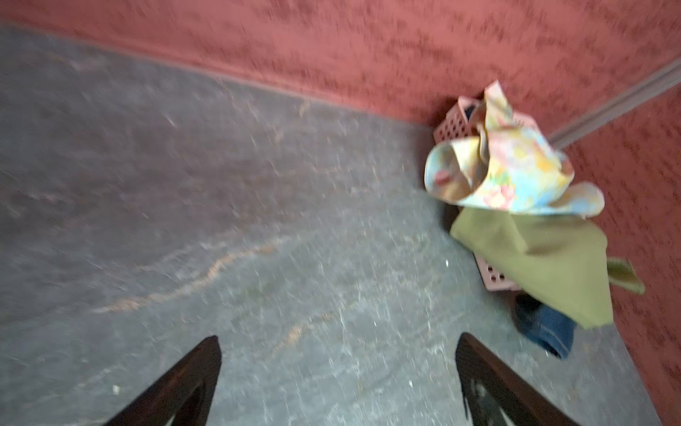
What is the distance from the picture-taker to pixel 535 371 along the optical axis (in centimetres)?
39.1

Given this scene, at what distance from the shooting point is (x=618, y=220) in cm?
57.4

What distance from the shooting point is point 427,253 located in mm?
396

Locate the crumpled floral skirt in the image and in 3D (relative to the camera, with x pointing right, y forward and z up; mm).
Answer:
(516, 177), at (259, 348, 46)

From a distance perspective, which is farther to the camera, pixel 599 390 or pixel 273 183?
pixel 599 390

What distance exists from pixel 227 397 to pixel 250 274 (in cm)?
11.0

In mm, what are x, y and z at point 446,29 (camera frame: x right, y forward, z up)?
(168, 370, 262)

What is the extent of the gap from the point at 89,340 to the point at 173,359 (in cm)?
6.9

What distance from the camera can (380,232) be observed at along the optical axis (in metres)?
0.37

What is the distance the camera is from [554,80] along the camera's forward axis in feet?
1.61

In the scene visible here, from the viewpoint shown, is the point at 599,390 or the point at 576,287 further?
the point at 599,390

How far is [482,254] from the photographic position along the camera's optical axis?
0.37 m

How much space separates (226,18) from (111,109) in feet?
0.59

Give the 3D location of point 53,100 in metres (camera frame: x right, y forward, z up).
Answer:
(-0.315, 0.265, 0.115)

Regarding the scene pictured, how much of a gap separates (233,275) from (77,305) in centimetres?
12.9

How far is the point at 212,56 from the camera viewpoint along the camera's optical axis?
1.209 feet

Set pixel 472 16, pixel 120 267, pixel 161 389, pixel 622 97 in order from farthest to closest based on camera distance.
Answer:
pixel 622 97 > pixel 472 16 > pixel 120 267 > pixel 161 389

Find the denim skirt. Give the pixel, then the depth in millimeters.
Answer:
(545, 327), 333 millimeters

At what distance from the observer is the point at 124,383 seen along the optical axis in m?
0.21
